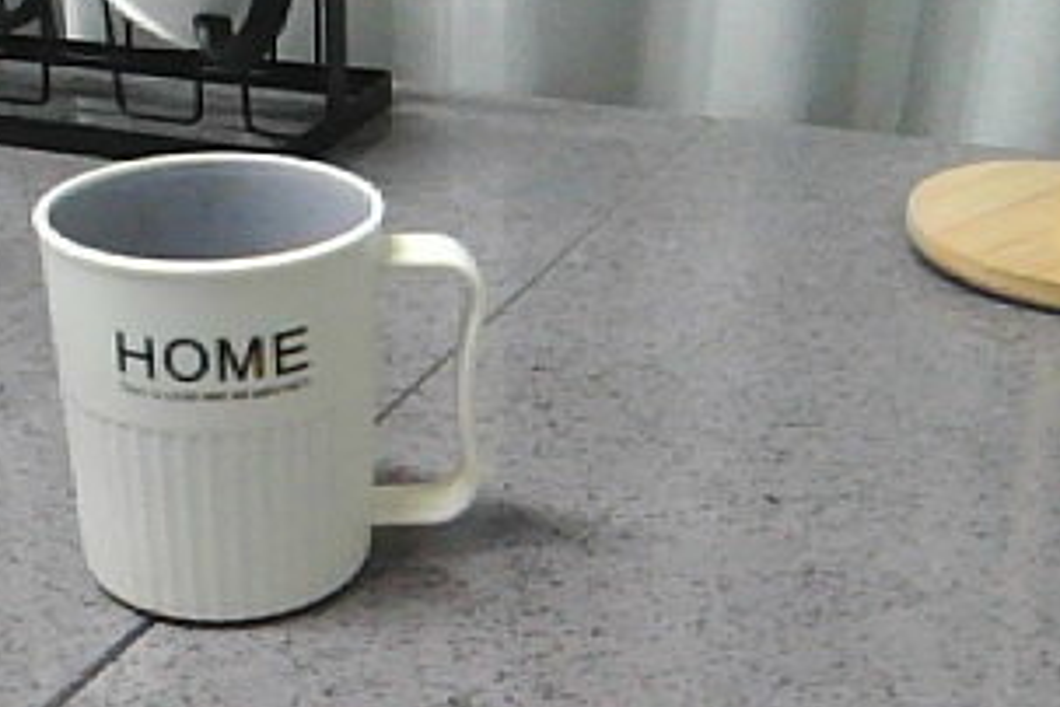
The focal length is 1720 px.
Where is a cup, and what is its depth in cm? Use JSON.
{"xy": [211, 278], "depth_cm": 37.5}
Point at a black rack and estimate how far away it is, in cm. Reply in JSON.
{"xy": [57, 89], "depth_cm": 84.0}
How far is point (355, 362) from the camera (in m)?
0.405
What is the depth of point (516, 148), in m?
0.757
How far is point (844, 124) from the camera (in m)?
0.789
